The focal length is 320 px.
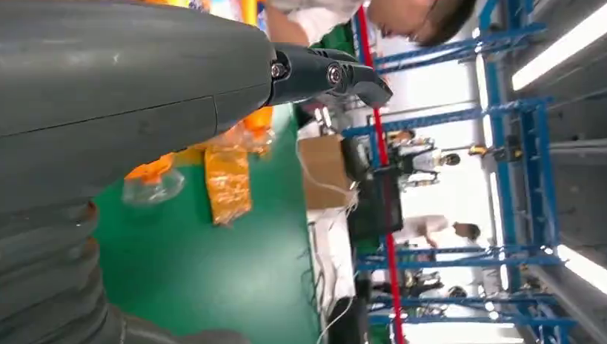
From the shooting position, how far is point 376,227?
5.483ft

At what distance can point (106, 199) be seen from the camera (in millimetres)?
336

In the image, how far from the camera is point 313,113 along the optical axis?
2.959 feet

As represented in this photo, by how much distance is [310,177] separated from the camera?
2.782ft

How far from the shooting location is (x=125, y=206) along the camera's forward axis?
14.00 inches

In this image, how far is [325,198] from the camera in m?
0.843

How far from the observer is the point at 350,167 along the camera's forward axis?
857 millimetres

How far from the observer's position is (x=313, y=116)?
89.5 centimetres

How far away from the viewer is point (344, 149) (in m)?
0.858
